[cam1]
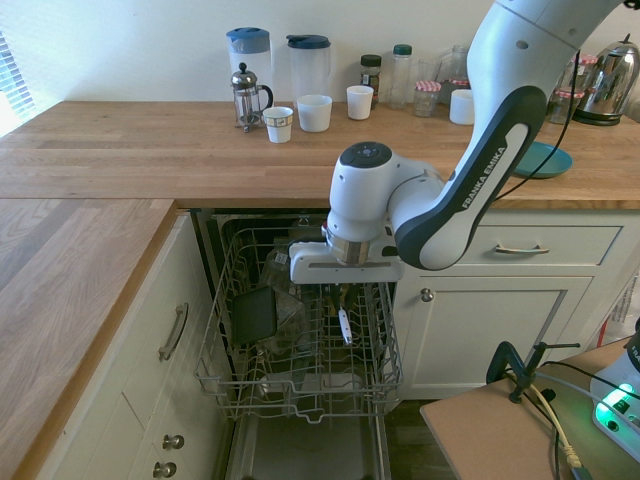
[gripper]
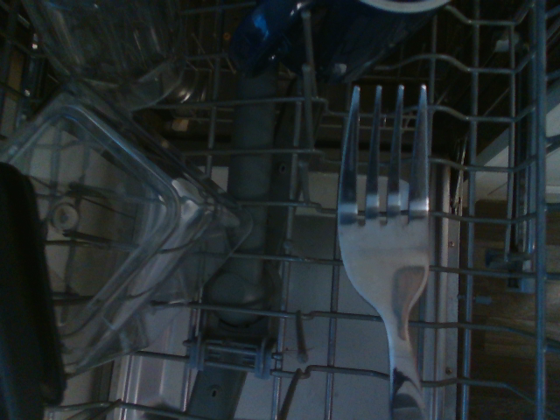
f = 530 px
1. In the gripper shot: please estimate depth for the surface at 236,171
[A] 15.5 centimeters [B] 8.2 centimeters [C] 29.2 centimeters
[C] 29.2 centimeters
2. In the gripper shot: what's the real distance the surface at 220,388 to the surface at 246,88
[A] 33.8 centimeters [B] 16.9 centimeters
[B] 16.9 centimeters
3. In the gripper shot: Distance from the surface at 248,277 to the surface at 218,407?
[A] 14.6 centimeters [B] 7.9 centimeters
[B] 7.9 centimeters
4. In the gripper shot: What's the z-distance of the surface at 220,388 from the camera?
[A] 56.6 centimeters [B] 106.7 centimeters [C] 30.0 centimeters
[C] 30.0 centimeters
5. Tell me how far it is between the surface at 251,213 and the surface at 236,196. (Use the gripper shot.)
1.3 centimeters.
